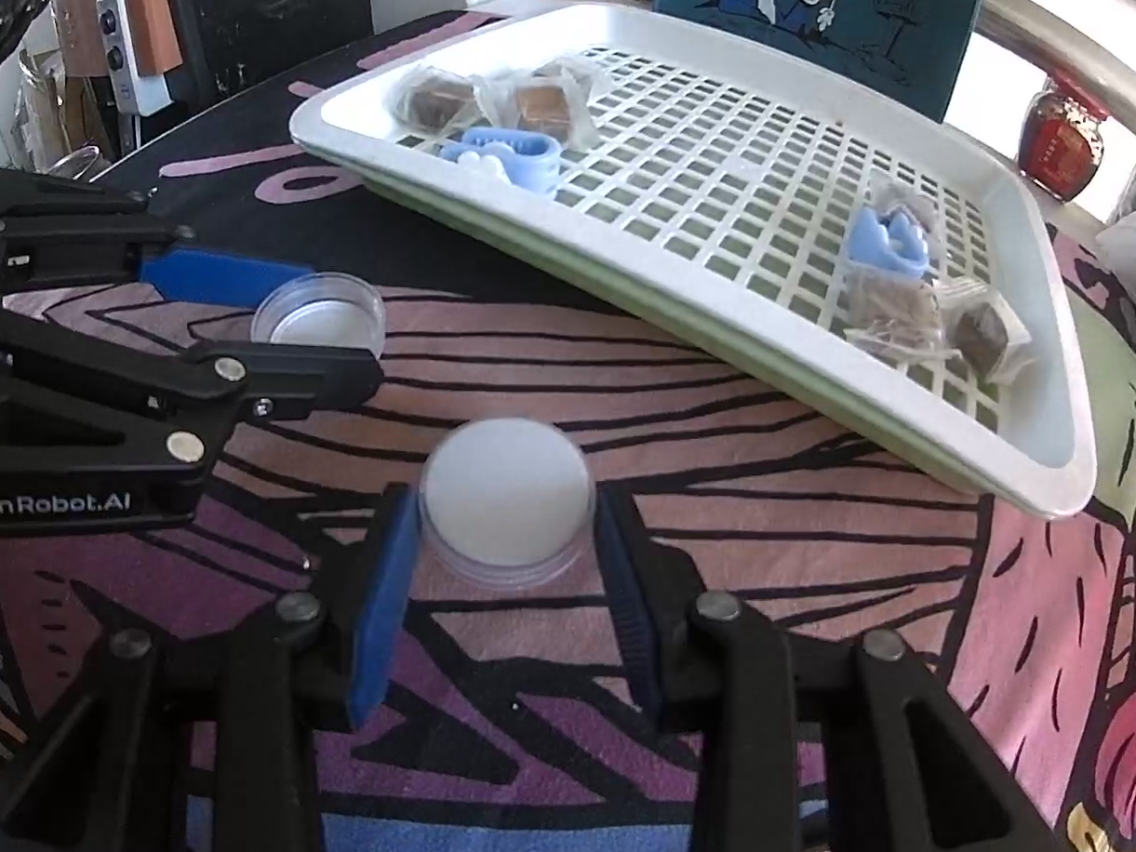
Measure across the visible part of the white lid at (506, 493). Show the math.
Physical size ≈ 3.9 cm
Opposite edges: (506, 418), (506, 591)
Apparent size = 591 - 418 = 173 px
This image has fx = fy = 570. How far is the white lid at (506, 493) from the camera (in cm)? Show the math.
Distance = focal length * physical size / apparent size = 570 * 3.9 / 173 = 12.8 cm
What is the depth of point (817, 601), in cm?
11.8
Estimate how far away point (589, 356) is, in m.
0.17
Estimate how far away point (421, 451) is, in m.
0.15
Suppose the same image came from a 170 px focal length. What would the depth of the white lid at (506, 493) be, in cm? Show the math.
Distance = focal length * physical size / apparent size = 170 * 3.9 / 173 = 3.8 cm
